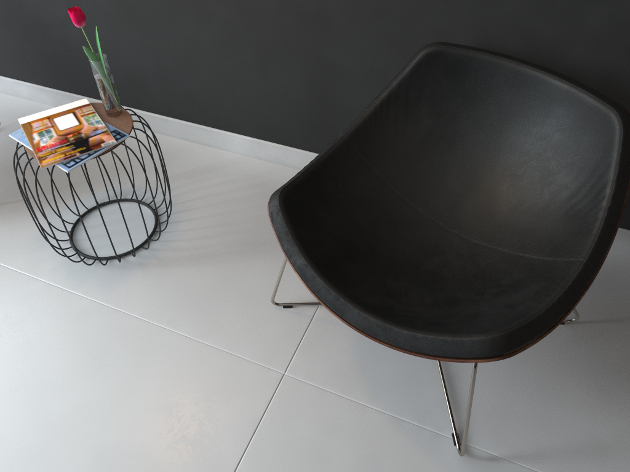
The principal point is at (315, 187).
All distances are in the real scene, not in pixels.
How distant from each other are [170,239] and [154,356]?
1.55ft

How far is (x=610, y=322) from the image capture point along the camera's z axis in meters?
1.65

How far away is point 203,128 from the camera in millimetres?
2294

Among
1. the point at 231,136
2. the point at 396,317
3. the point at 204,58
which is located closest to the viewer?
the point at 396,317

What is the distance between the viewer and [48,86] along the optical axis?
2553mm

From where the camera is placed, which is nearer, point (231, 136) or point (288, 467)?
point (288, 467)

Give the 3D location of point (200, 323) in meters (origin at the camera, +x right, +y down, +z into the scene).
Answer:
(-0.35, 0.42, 1.67)

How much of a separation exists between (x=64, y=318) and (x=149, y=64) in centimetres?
105

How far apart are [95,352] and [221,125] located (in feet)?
3.37

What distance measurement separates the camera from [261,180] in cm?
218

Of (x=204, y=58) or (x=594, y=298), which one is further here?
(x=204, y=58)

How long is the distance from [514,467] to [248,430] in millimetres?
670

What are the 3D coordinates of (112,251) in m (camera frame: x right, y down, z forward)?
(-0.71, 0.22, 1.90)

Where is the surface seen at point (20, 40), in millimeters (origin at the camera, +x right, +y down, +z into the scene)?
(-1314, -658, 2426)

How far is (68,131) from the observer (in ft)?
5.47

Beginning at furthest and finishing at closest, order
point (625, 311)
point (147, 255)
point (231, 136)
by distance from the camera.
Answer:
1. point (231, 136)
2. point (147, 255)
3. point (625, 311)

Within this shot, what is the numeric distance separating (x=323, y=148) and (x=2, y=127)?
1517mm

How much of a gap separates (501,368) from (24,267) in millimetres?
1564

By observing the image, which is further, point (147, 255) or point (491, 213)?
point (147, 255)

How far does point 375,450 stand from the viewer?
1.37m

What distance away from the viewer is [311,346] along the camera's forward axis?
1.60 m

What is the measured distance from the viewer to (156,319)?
5.50ft

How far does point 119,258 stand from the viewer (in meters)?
1.86
